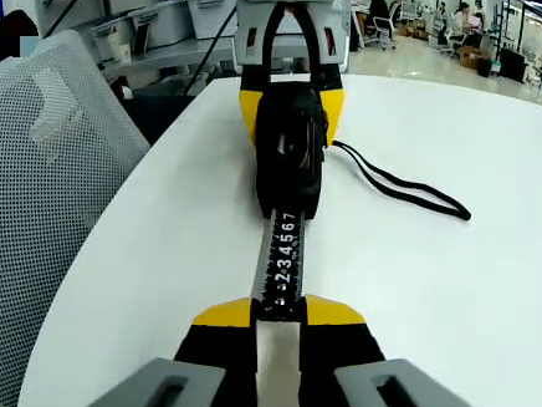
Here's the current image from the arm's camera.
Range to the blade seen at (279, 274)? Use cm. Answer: Looks like 14 cm.
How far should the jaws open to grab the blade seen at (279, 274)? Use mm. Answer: I'd estimate 24 mm.
